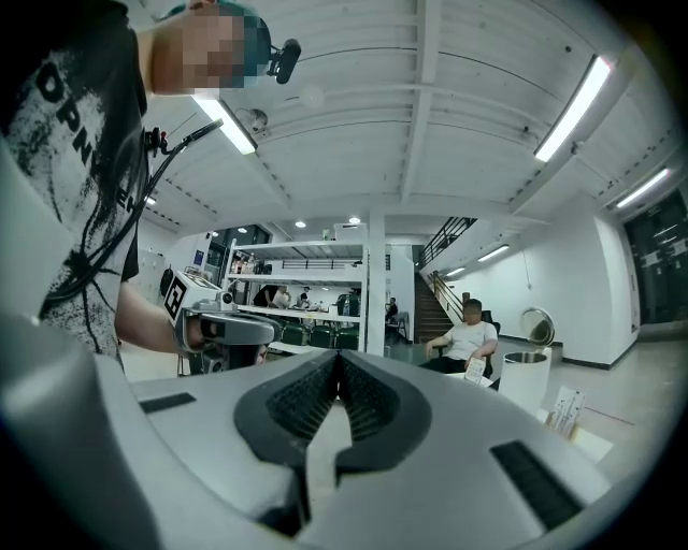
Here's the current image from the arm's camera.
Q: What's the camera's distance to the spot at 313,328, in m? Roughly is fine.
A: 1.88 meters.
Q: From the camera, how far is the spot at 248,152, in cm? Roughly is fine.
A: 127 centimeters.
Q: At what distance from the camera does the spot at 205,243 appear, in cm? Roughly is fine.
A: 441 centimeters.
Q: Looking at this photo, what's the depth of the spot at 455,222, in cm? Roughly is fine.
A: 434 centimeters.
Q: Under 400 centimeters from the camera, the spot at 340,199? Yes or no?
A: Yes.
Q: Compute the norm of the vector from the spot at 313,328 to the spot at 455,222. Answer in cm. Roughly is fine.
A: 505 centimeters.
